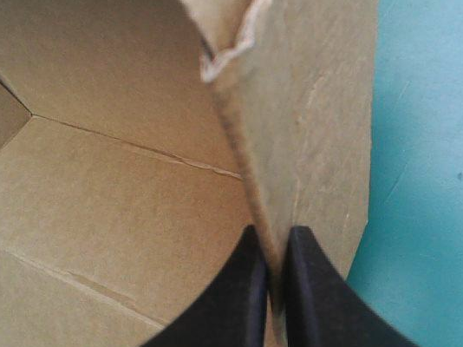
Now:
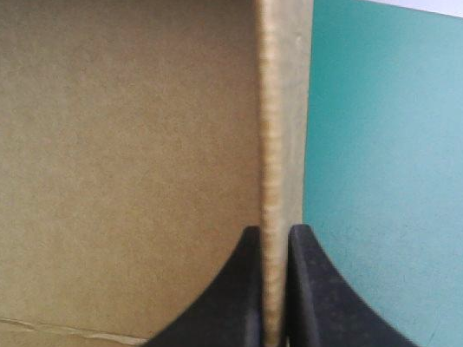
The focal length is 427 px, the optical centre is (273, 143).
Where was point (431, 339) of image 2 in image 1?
[401, 188]
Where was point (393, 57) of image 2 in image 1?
out of view
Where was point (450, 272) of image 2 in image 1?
[437, 87]
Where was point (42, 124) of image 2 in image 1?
out of view
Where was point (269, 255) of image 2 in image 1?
moved
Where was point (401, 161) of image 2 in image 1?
out of view
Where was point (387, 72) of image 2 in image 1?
out of view
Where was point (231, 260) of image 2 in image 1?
on the gripper
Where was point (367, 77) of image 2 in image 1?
out of view
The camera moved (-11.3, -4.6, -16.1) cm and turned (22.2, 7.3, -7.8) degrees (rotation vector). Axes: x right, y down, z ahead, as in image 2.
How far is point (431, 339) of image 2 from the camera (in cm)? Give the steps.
In image 1: (401, 188)
Lens distortion: small
With the camera's turn undone = (401, 188) rotated by (-22.2, -7.3, 7.8) degrees = (336, 383)
Parallax in x = 336 − 431 = -95 px
Pixels from centre = 336 − 273 = 63 px
Depth = (focal length × move right − pixels from centre × move ahead) / parallax = (427 × (-11.3) − 63 × (-16.1)) / (-95) = (-4825.1 − (-1014.3)) / (-95) = -3810.8 / (-95) = 40.1 cm
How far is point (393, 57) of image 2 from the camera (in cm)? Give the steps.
In image 1: out of view, so can't triangulate
Estimated depth ≈ 58.5 cm
